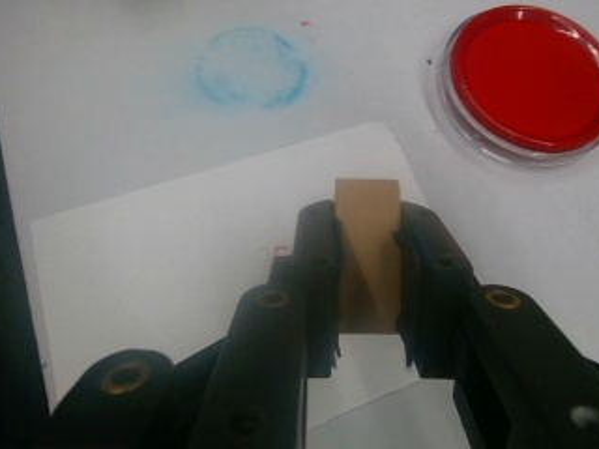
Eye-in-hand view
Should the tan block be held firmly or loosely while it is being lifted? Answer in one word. Firmly
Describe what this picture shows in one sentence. A black gripper holds a tan rectangular block over a sheet of white paper, with a round red item in a clear rim and a faint blue ring mark on the white surface nearby.
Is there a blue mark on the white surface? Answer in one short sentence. Yes, there is a faint blue ring-shaped mark.
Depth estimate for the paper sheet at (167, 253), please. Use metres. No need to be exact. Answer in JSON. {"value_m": 0.16}
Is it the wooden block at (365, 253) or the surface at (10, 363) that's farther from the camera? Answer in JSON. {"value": "surface at (10, 363)"}
